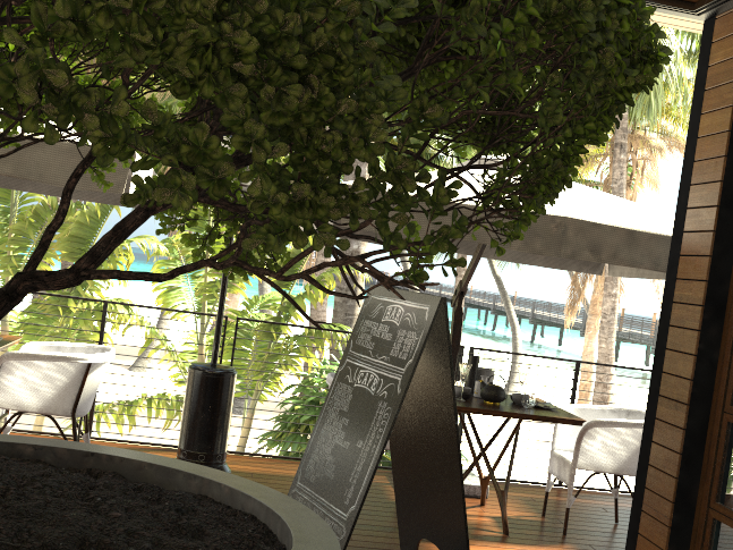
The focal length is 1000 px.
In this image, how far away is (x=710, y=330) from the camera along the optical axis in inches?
183

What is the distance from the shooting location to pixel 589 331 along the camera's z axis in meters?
27.9

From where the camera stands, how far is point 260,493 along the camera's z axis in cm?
262

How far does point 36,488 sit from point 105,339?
925 centimetres

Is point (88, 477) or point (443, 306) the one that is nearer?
point (88, 477)

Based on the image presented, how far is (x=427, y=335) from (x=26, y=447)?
6.36ft

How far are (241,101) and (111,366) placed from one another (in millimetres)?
26911

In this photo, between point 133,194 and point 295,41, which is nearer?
point 295,41

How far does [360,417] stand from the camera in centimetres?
459

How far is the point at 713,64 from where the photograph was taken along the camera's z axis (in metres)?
4.90

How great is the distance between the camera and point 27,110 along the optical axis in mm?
3072

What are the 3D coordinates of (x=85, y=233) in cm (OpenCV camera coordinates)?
(-312, -46, 1135)

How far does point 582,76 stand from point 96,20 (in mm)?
793

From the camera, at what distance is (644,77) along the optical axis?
178 cm

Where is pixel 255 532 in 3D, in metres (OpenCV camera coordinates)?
(-0.27, 0.62, 2.40)

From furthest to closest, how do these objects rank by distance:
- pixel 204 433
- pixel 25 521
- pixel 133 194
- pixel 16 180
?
1. pixel 16 180
2. pixel 204 433
3. pixel 25 521
4. pixel 133 194

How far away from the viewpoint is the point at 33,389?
18.5ft

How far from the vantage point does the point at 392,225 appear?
16.6 feet

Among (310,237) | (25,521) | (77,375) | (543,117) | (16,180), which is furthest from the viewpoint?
(310,237)

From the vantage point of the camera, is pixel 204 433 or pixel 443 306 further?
pixel 204 433

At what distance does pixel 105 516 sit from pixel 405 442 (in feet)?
9.26

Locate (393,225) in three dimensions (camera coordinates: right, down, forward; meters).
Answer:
(0.14, -0.25, 5.06)

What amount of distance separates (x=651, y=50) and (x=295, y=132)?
87cm
